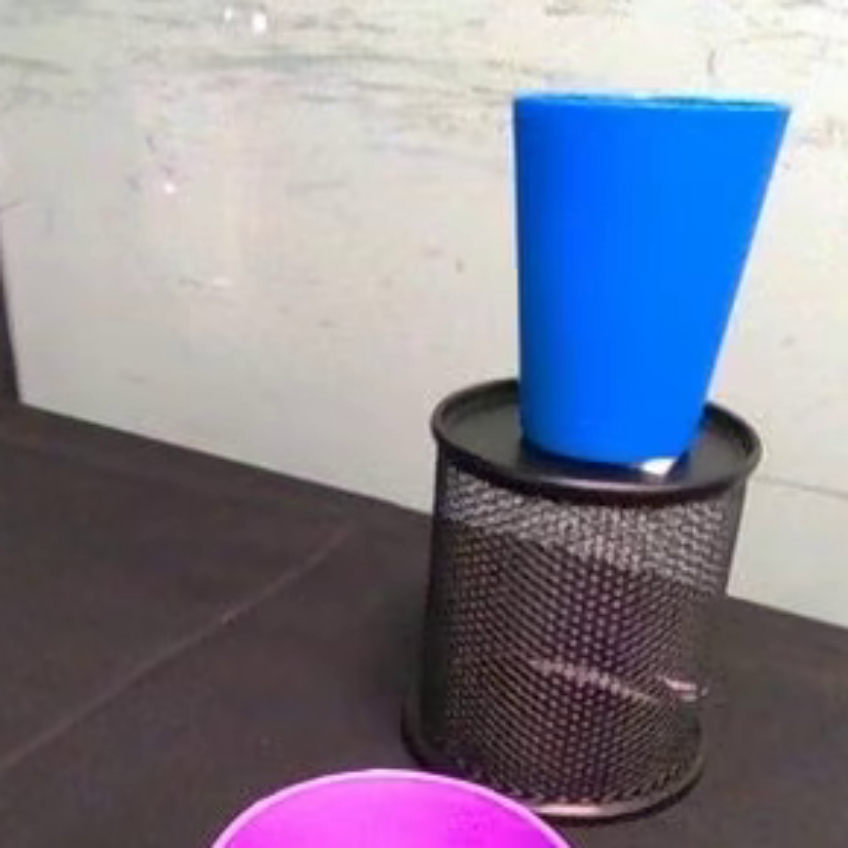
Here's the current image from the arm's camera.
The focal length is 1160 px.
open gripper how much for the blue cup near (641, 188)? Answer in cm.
5.1

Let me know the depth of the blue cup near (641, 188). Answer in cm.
25.1

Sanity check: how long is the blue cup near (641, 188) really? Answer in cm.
8.5

